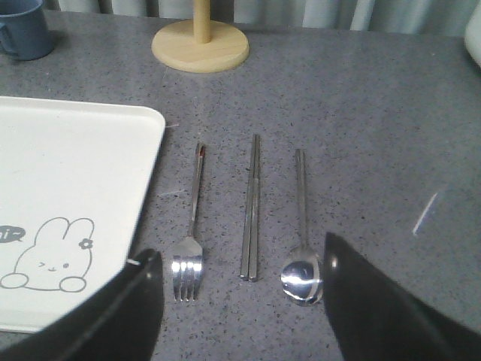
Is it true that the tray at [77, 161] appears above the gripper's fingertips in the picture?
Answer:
Yes
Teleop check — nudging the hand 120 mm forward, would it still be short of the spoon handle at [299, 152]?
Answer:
Yes
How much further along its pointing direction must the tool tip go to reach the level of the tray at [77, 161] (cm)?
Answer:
Roughly 27.3 cm
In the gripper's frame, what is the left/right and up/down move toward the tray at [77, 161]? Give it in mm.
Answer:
Left by 175 mm, down by 57 mm
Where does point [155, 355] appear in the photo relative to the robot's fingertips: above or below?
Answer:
Below
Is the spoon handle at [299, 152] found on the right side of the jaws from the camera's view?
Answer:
Yes
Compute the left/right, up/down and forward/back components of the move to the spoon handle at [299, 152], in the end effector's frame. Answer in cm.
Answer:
Right by 6.5 cm, down by 5.6 cm, forward by 30.6 cm
